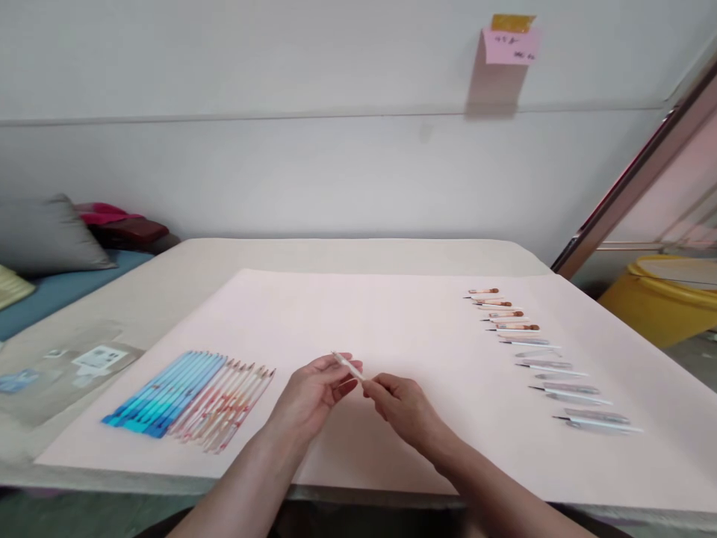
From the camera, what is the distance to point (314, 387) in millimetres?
290

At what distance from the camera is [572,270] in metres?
1.032

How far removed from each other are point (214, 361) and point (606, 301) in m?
1.450

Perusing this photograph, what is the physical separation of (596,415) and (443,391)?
21.6 cm

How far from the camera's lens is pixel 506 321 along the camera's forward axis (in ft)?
1.679

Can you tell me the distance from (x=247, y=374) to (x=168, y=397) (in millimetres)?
118

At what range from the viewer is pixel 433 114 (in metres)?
0.636

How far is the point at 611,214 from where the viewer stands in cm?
82.2

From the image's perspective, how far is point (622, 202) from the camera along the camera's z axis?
78.3cm

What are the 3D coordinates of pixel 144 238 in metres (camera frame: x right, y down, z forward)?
(-0.749, -0.143, 0.827)

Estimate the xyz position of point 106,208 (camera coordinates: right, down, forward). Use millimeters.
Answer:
(-848, -270, 797)

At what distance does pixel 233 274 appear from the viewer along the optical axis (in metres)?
0.699

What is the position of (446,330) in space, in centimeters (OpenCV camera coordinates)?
(18.4, 17.1, 49.2)

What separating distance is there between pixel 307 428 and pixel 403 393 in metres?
0.120

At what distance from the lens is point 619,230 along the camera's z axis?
1.314 m

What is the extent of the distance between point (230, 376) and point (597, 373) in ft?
2.070

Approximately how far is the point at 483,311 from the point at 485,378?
195 mm

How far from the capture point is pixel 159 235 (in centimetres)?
86.9
